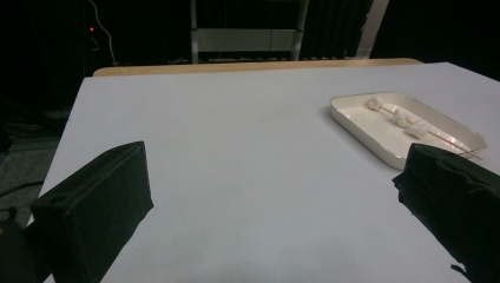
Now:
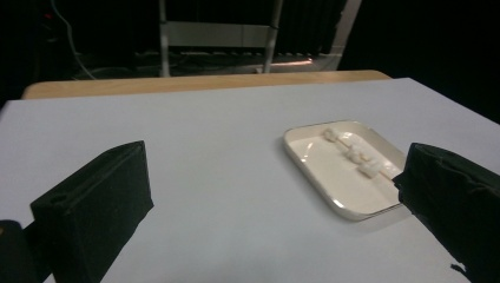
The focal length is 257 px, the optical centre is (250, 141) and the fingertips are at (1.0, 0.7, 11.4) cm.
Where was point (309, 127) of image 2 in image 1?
[354, 97]
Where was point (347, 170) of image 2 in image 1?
[395, 133]
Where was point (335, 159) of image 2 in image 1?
[382, 124]
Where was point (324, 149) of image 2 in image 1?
[370, 116]
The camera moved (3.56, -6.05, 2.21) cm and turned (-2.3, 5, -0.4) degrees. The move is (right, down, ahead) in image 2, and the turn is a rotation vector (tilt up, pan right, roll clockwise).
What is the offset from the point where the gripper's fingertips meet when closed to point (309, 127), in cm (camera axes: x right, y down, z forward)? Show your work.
In image 1: (354, 97)
Lens distortion: small
With the camera's turn undone = (354, 97) rotated by (2.3, -5, 0.4) degrees = (330, 88)
Parallax in y = 88 - 127 = -39 px
Pixels from centre = 88 - 141 = -53 px
Depth = (focal length · move down - pixels from centre · move ahead) / parallax = (257 · (-6.05) - (-53) · 2.21) / (-39) = (-1554.85 - (-117.13)) / (-39) = -1437.72 / (-39) = 36.9 cm
Right of the camera = (x - centre x) · depth / focal length = (309 - 250) · 36.9 / 257 = 8.5 cm
Down from the camera = (y - centre y) · depth / focal length = (127 - 141) · 36.9 / 257 = -2.0 cm
From the fingertips = (right, down, depth) - fingertips = (8.5, -2.0, 36.9) - (1.0, 0.7, 11.4) = (7.5, -2.7, 25.5) cm
Between the fingers? no
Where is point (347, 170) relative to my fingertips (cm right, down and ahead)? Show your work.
In image 1: (395, 133)
Lens distortion: small
With the camera's turn undone = (395, 133) rotated by (2.3, -5, 0.4) degrees = (367, 124)
Parallax in y = 124 - 170 = -46 px
Pixels from centre = 124 - 141 = -17 px
Depth = (focal length · move down - pixels from centre · move ahead) / parallax = (257 · (-6.05) - (-17) · 2.21) / (-46) = (-1554.85 - (-37.57)) / (-46) = -1517.28 / (-46) = 33.0 cm
Right of the camera = (x - centre x) · depth / focal length = (347 - 250) · 33.0 / 257 = 12.5 cm
Down from the camera = (y - centre y) · depth / focal length = (170 - 141) · 33.0 / 257 = 3.7 cm
From the fingertips = (right, down, depth) - fingertips = (12.5, 3.7, 33.0) - (1.0, 0.7, 11.4) = (11.5, 3.0, 21.6) cm
Between the fingers? no
